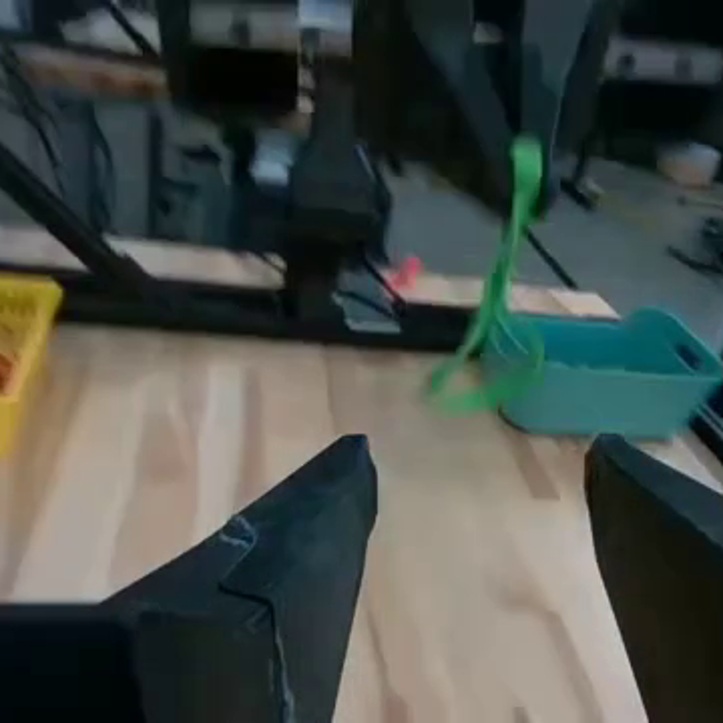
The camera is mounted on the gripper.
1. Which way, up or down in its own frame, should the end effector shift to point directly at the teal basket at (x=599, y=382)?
down
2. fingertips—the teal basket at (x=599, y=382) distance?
44.1 cm
